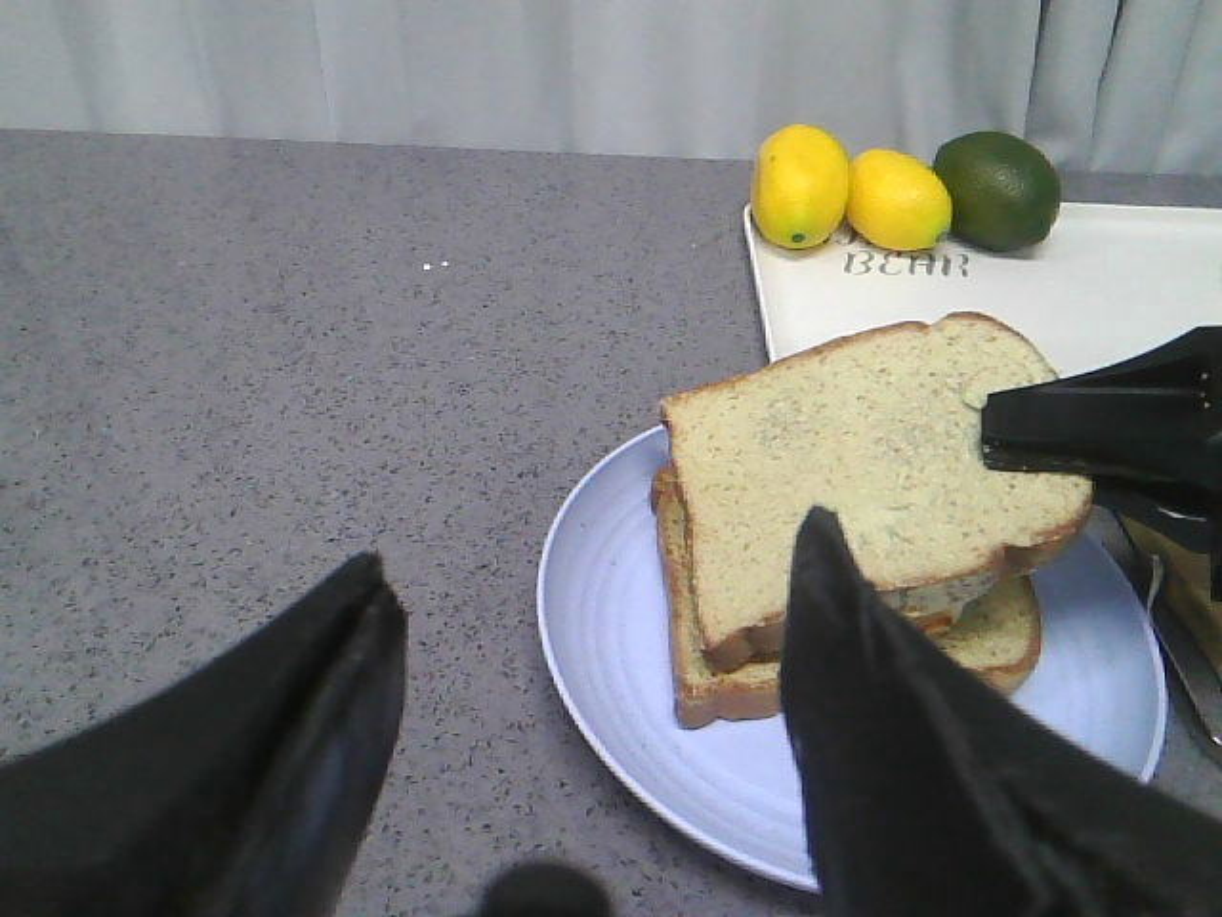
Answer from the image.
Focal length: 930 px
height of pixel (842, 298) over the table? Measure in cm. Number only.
0.0
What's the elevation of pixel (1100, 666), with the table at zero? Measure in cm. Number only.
1.6
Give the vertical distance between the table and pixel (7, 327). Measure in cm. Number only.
0.0
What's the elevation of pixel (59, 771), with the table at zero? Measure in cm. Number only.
23.3
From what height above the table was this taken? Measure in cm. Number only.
30.0
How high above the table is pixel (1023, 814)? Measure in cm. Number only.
23.4
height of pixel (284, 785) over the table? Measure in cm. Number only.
22.0
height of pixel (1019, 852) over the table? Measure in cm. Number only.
23.4
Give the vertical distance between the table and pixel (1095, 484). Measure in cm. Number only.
8.9
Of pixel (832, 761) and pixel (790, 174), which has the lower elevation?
pixel (790, 174)
